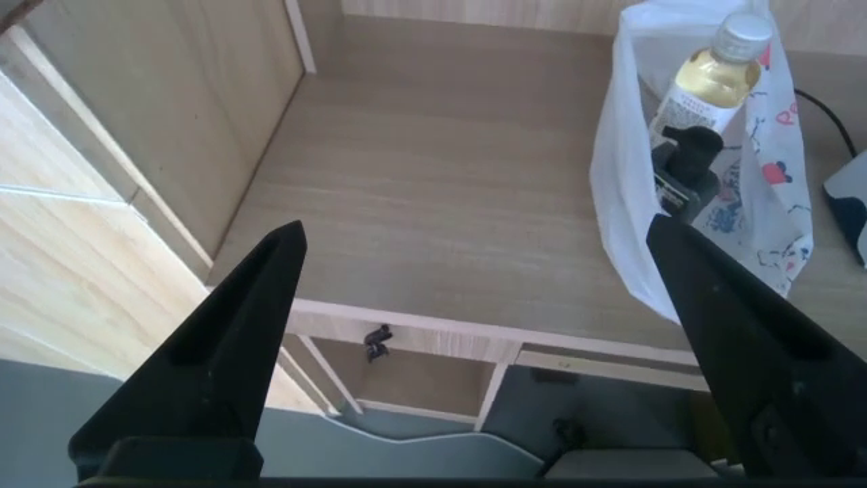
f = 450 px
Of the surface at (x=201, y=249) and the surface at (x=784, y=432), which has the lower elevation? The surface at (x=201, y=249)
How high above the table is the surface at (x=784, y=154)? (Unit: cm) 7.0 cm
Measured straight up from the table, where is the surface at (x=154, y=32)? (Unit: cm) 18.6 cm
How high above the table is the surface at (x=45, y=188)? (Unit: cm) 11.9 cm
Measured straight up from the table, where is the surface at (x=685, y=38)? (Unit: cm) 9.5 cm
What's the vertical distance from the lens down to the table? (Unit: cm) 38.4 cm
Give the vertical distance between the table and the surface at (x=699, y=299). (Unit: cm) 28.7 cm
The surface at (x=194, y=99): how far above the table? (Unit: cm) 12.0 cm
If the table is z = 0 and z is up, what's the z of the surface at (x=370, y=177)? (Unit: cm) 0.0 cm
